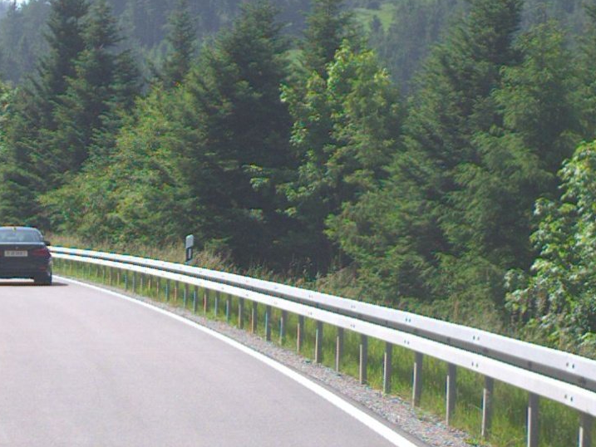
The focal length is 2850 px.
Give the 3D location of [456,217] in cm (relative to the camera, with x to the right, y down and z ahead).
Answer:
(368, -15, 6616)

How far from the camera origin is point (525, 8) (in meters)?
66.7

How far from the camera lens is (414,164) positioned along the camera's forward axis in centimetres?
7898

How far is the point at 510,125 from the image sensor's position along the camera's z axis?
66378mm

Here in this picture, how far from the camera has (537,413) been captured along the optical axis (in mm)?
20591

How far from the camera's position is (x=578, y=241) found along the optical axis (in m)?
45.1

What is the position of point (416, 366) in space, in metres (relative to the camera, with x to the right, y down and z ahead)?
(1.12, 1.35, 27.04)

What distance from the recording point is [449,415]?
76.6ft

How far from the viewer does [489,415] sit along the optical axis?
74.4 ft

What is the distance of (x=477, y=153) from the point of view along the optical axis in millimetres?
66862

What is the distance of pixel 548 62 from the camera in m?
67.6

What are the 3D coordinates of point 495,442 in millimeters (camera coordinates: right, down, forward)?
(1397, 1542, 20276)
